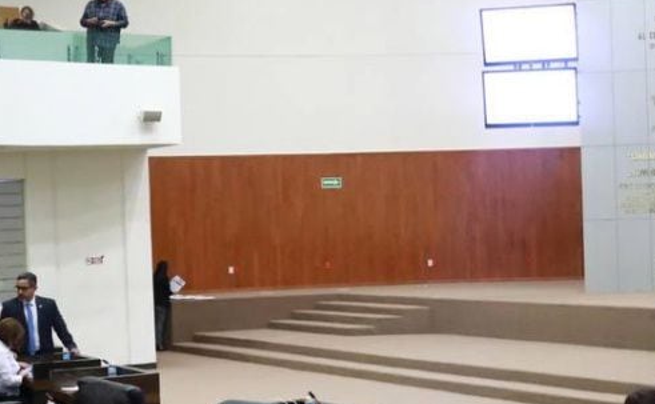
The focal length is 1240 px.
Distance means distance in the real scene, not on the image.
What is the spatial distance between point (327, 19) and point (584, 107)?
4.98 metres

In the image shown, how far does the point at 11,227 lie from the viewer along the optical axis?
14.4 meters

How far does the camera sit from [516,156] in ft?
59.9

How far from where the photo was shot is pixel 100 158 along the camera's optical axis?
14.5 metres

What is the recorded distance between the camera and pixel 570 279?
1803 centimetres

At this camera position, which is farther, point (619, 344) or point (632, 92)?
point (632, 92)

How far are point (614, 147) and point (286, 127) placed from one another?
5419 mm

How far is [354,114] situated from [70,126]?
5.88 m

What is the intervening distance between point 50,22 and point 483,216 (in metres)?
6.58

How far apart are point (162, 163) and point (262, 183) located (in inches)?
55.6

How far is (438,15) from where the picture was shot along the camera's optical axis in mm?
18398

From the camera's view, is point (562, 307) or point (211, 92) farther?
point (211, 92)

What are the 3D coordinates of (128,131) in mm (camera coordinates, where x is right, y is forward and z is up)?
(-2083, 13701, 746)

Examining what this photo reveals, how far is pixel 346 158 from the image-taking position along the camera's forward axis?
60.3ft

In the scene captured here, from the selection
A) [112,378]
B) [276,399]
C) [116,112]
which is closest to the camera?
[112,378]

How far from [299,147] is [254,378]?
600cm

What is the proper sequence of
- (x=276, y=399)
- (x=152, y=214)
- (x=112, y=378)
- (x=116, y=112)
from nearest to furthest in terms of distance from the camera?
1. (x=112, y=378)
2. (x=276, y=399)
3. (x=116, y=112)
4. (x=152, y=214)

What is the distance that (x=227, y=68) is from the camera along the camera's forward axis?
18.2 metres

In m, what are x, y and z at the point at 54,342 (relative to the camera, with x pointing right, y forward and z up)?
(-2.42, 11.55, -1.26)

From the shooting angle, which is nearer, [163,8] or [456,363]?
[456,363]

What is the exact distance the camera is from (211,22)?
1819cm

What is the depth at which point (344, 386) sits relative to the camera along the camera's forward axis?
39.3 ft

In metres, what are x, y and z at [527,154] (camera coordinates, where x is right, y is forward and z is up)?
(2.96, 18.24, 0.72)
